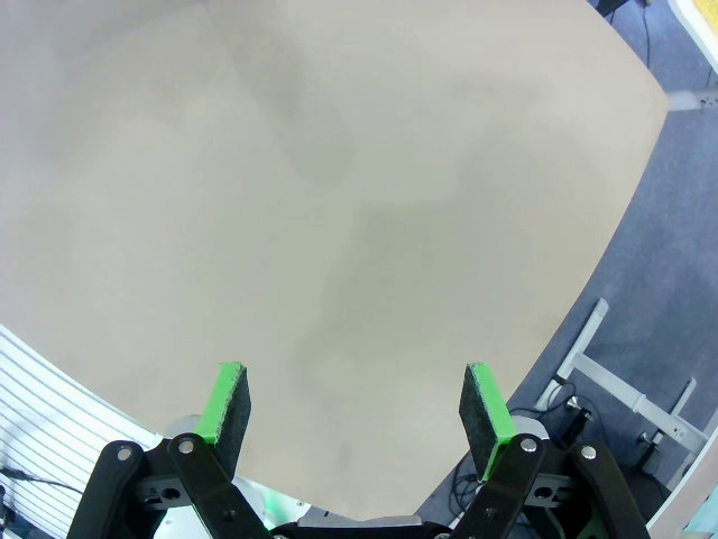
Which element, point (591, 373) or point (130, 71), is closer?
point (130, 71)

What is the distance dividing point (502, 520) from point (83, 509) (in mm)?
90

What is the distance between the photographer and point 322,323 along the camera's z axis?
0.331m

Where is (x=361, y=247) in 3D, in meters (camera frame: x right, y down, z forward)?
(0.002, -0.025, 0.323)

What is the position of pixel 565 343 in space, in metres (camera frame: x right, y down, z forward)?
(0.771, 0.242, 1.376)

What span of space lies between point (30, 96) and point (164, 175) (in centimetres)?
16.7

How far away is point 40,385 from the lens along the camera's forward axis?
0.439m

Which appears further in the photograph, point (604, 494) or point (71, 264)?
point (71, 264)

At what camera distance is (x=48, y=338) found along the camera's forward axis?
297 millimetres

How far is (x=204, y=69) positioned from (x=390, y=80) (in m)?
0.148

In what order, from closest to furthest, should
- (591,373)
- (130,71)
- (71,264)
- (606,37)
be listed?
(130,71) < (71,264) < (606,37) < (591,373)

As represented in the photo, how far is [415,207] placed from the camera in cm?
32.2

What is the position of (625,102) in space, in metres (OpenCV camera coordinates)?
(0.277, -0.183, 0.332)

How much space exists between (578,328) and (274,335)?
1.383 metres

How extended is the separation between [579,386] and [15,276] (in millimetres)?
1696

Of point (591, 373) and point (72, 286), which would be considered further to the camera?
point (591, 373)

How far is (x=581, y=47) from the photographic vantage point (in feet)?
1.024

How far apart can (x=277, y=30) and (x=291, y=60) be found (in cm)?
2.9

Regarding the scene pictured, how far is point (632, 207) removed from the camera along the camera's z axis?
4.316ft

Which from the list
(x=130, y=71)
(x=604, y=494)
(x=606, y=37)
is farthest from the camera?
(x=606, y=37)

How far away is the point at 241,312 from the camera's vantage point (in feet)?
1.047

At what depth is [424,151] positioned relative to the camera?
313 millimetres

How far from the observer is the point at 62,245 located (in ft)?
0.929
